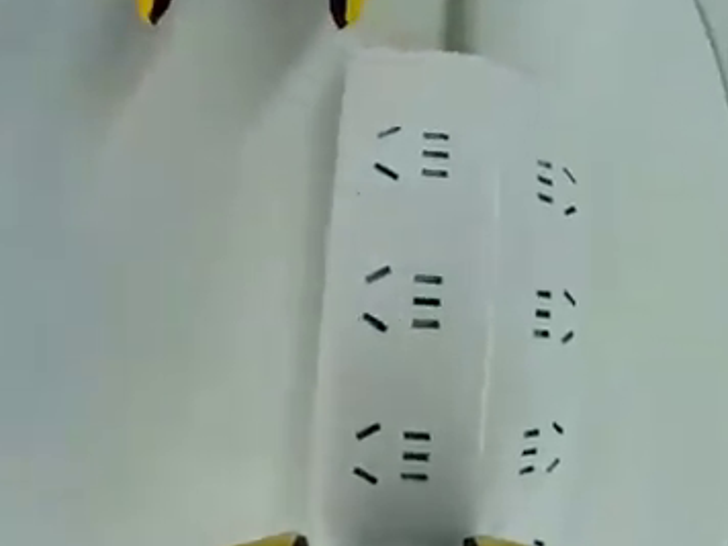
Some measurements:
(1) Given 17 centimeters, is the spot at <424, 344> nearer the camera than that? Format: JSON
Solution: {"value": true}
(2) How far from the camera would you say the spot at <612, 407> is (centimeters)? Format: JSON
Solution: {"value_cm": 16.8}
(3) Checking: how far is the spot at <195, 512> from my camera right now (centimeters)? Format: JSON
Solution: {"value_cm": 13.1}
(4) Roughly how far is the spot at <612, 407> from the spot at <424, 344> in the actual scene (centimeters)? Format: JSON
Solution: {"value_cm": 11.5}
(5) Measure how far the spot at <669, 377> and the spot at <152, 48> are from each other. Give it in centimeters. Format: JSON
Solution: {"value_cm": 28.4}
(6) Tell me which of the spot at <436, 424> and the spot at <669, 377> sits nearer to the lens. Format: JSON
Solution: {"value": "spot at <436, 424>"}
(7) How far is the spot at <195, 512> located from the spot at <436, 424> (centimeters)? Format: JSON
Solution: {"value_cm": 9.5}
